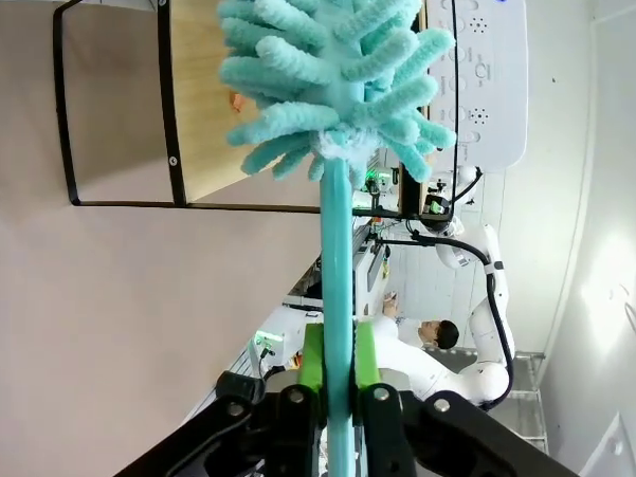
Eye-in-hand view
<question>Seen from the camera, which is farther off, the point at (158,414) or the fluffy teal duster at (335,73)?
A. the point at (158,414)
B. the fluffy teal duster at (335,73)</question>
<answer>A</answer>
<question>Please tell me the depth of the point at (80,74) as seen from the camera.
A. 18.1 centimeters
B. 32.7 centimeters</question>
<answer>B</answer>
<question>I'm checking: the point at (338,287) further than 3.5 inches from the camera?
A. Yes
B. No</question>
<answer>A</answer>
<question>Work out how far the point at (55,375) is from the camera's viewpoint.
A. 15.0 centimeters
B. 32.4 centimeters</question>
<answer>B</answer>
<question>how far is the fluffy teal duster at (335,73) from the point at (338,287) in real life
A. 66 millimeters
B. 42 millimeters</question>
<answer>A</answer>
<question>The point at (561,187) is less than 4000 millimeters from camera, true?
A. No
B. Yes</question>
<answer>B</answer>
